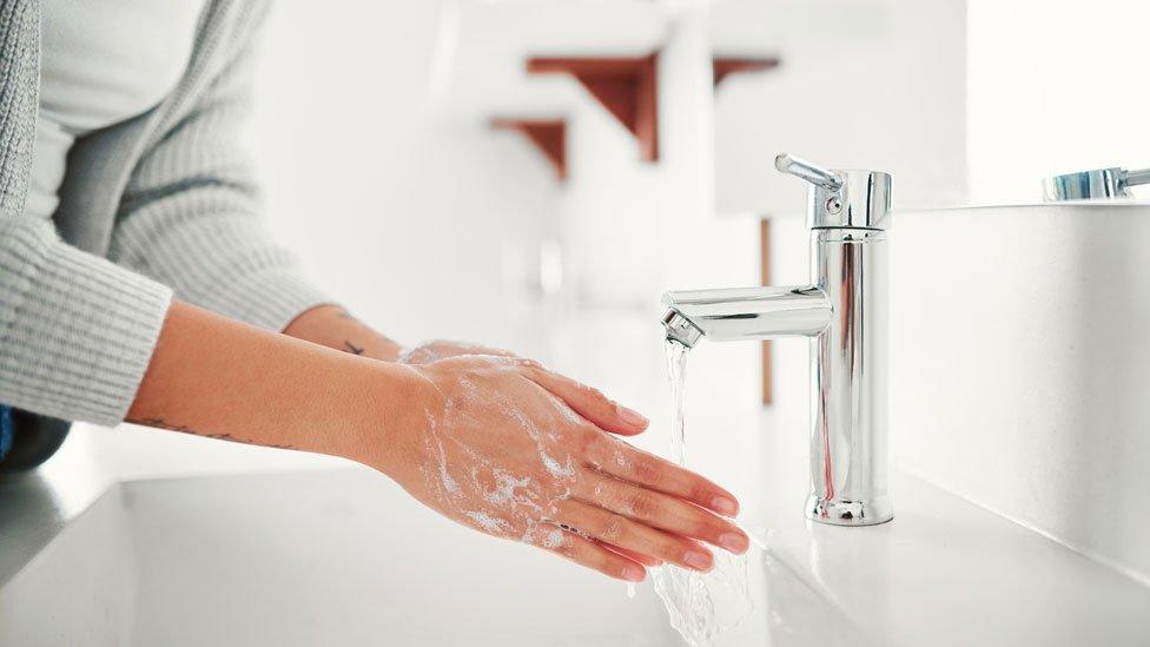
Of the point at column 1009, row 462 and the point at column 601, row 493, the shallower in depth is the point at column 601, row 493.
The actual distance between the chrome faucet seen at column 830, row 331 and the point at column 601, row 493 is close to 0.140 m.
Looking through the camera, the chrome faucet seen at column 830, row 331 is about 0.608 m away.
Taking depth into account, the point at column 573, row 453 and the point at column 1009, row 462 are 0.233 m apart.
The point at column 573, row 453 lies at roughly 0.557 m from the camera.
